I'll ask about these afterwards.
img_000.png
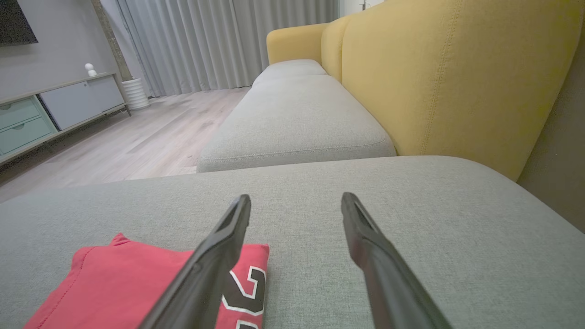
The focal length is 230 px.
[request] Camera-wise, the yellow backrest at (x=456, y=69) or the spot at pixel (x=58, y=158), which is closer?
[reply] the yellow backrest at (x=456, y=69)
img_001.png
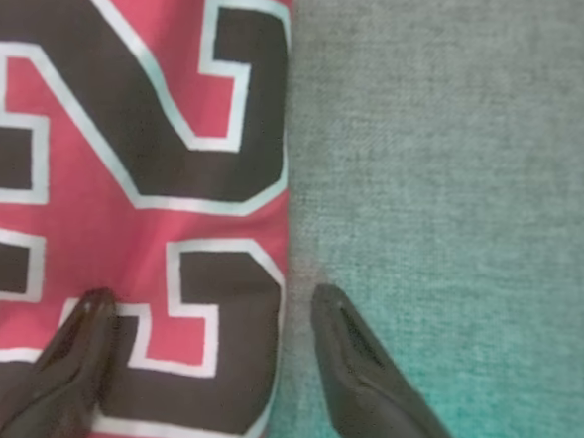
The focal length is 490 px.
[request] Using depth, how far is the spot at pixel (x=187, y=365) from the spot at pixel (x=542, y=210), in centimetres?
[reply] 7.7 cm
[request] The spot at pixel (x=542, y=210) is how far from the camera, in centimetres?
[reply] 10.7 cm
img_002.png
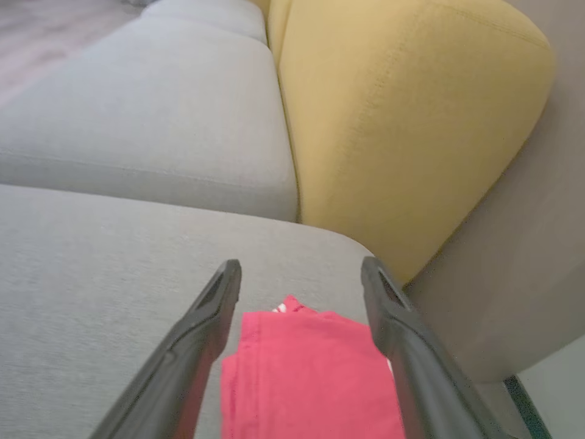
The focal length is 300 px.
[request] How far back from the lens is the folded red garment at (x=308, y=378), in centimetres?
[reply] 23.6 cm
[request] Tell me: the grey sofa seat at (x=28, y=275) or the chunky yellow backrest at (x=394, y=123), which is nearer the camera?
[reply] the grey sofa seat
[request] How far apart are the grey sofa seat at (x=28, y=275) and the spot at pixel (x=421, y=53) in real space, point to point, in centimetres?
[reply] 49.7 cm
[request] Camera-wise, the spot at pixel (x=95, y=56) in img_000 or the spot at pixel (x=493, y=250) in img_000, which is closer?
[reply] the spot at pixel (x=493, y=250) in img_000
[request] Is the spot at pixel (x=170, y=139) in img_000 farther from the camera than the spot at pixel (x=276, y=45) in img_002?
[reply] yes
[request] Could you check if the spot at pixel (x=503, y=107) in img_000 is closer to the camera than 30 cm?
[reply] no
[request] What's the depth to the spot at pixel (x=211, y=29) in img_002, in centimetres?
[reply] 119.7 cm
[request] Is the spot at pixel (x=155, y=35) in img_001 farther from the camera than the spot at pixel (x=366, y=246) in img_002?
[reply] no
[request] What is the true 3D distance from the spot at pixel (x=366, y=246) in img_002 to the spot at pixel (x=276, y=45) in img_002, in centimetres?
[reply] 122.4 cm
